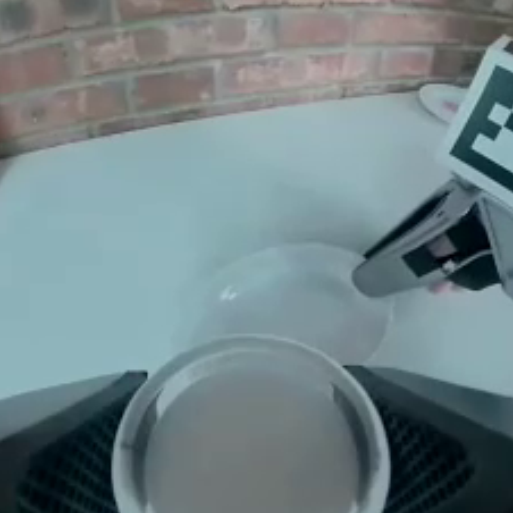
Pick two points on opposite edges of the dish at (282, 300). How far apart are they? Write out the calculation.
Physical size ≈ 16.8 cm
Edges: (187, 294), (394, 305)
Size in the image = √((394 − 187)² + (305 − 294)²) = 207 px
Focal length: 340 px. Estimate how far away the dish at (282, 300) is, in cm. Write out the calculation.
Distance from the camera = focal length × physical size ÷ size in the image = 340 × 16.8 ÷ 207 = 27.6 cm
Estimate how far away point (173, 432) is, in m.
0.073
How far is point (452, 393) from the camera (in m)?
0.066
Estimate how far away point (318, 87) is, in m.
0.484
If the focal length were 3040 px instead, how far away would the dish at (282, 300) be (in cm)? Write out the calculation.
Distance from the camera = focal length × physical size ÷ size in the image = 3040 × 16.8 ÷ 207 = 246.7 cm
